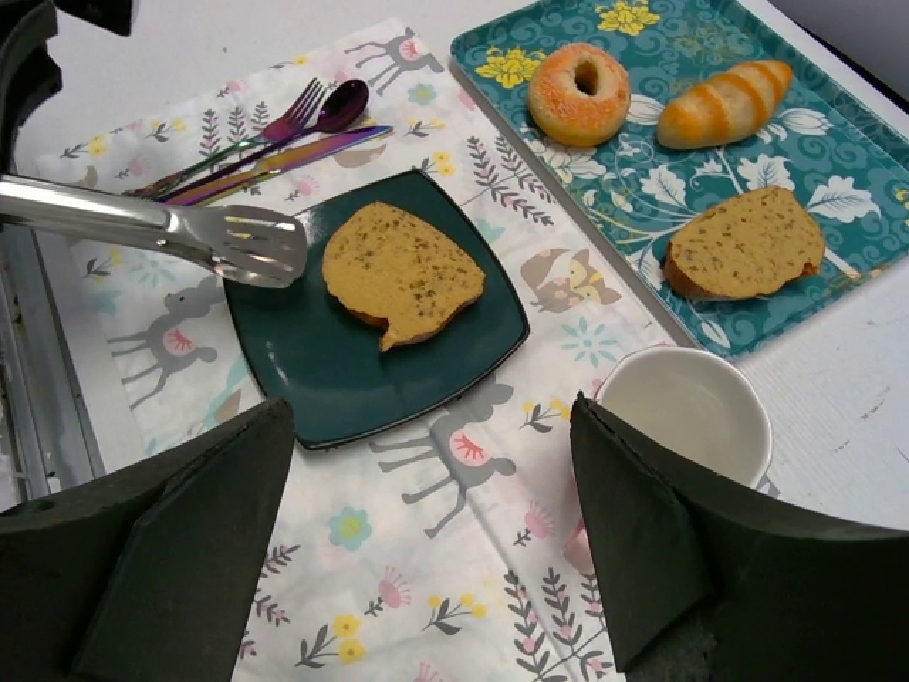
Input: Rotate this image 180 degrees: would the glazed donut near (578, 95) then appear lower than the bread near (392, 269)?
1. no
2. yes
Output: 2
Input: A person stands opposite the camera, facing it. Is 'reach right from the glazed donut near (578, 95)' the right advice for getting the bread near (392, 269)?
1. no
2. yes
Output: 2
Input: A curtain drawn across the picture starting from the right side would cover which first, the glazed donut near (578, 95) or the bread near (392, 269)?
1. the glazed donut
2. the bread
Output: 1
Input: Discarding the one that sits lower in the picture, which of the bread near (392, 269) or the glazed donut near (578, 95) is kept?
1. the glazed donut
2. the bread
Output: 1
